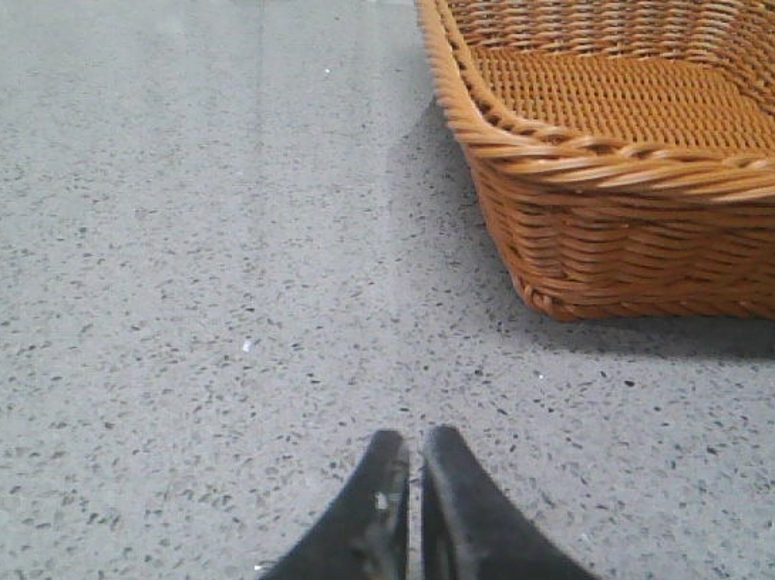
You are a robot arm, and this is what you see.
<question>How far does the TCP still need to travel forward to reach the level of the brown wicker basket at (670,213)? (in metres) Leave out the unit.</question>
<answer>0.081</answer>
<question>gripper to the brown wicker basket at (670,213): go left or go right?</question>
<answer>right</answer>
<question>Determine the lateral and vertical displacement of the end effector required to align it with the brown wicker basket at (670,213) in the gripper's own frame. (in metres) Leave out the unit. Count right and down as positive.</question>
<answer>0.068, -0.032</answer>
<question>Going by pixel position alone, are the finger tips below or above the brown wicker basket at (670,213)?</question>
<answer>below</answer>
